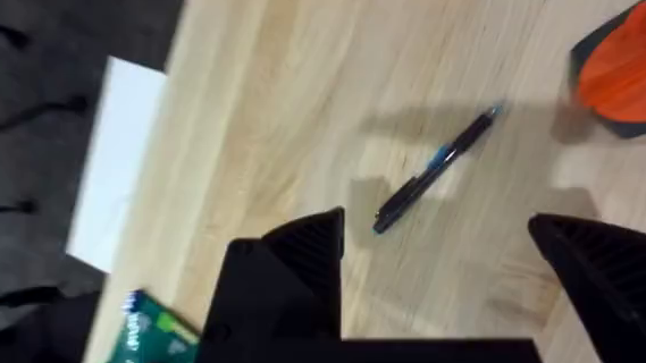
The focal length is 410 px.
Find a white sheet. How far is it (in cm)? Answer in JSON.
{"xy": [114, 158], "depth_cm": 77.7}
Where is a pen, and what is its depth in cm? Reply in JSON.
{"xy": [435, 168], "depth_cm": 33.2}
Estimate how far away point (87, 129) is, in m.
1.59
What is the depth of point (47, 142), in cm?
166.2
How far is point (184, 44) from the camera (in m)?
0.41
